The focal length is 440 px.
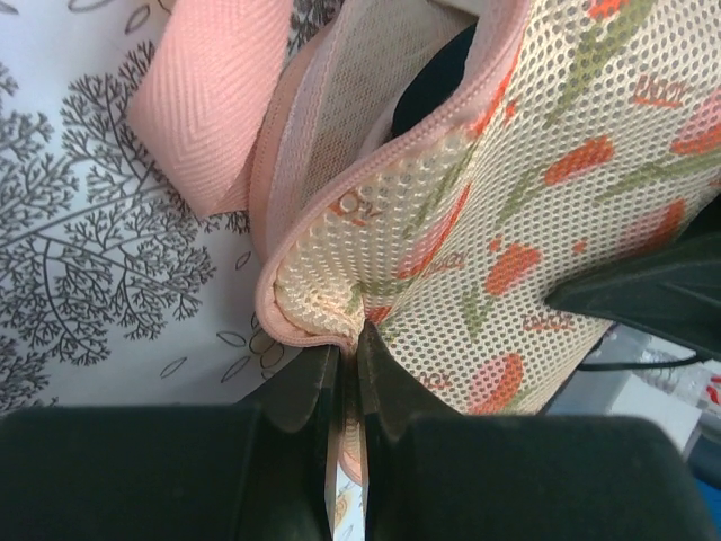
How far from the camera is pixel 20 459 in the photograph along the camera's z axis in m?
0.031

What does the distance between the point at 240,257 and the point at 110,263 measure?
32mm

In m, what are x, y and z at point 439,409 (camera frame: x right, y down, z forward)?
(0.015, 0.024, 0.077)

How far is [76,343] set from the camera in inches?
3.72

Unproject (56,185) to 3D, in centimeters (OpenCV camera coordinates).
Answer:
(-5.5, -1.7, 8.1)

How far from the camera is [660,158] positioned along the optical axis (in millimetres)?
140

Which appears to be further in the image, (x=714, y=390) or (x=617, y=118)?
(x=714, y=390)

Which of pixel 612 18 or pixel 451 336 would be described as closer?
pixel 612 18

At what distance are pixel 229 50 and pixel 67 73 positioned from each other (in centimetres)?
3.0

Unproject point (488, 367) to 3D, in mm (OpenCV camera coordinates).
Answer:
(52, 36, 169)

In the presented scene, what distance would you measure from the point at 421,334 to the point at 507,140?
70 mm

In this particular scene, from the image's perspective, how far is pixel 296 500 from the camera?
0.199 feet

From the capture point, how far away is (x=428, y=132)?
0.308 ft

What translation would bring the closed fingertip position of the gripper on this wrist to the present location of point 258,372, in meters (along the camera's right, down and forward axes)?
(-0.027, 0.012, -0.013)

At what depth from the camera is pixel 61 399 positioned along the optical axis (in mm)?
97

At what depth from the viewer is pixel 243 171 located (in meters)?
0.106

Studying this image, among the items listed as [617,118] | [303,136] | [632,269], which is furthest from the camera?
[632,269]

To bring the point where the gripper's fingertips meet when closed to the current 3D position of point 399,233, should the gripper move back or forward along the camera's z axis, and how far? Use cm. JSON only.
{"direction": "back", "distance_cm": 3.8}

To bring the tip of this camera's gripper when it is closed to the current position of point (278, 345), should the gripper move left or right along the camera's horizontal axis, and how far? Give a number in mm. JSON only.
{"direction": "left", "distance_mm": 21}

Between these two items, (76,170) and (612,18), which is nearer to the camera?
(76,170)

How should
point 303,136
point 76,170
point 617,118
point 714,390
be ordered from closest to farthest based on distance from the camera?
1. point 76,170
2. point 303,136
3. point 617,118
4. point 714,390

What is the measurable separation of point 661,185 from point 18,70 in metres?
0.176

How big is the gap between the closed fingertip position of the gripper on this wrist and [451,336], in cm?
4.0

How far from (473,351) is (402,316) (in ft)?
0.114

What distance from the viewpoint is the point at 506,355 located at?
0.169m

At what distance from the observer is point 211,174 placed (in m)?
0.096
